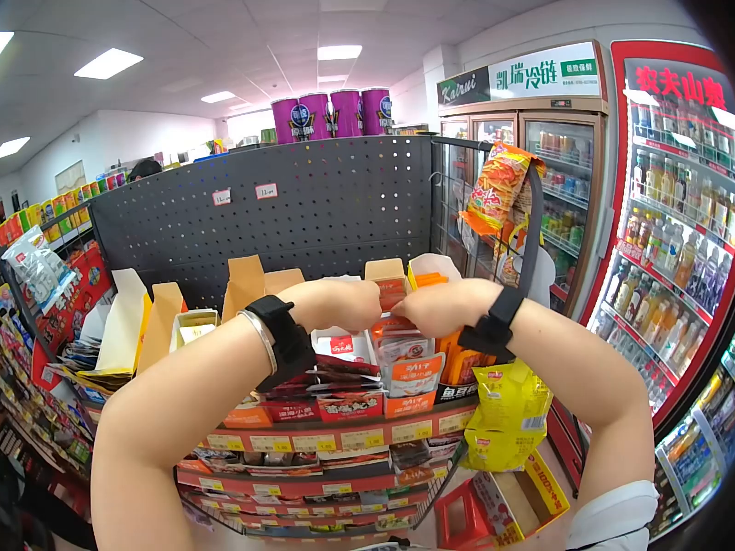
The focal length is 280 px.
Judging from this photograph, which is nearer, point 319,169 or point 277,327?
point 277,327

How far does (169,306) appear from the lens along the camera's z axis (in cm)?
41.9

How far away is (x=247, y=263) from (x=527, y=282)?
0.429 m

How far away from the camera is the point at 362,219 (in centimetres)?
51.6

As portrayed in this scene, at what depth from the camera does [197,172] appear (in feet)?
1.370

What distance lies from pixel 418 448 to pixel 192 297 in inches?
22.69

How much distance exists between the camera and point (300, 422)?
352 mm

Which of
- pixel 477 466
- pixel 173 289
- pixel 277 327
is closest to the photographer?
pixel 277 327

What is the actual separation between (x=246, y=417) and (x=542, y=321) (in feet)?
1.214

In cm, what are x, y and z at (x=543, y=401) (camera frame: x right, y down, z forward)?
(23.3, 16.3, 28.9)

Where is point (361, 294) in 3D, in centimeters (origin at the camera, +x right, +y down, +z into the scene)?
(-0.6, 1.8, 27.0)

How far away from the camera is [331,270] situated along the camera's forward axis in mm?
556

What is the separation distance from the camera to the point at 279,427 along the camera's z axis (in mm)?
346

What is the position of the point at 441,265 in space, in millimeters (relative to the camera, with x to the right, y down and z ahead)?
(132, -18, 490)

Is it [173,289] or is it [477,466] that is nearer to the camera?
[477,466]

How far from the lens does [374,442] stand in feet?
1.185

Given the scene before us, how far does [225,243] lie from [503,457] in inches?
24.43

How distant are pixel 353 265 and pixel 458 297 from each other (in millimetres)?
322

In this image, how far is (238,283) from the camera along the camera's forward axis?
1.533 feet

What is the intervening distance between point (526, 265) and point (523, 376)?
0.138 m

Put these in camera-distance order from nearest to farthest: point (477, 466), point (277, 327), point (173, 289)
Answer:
point (277, 327)
point (477, 466)
point (173, 289)

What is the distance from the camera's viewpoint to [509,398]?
304 mm
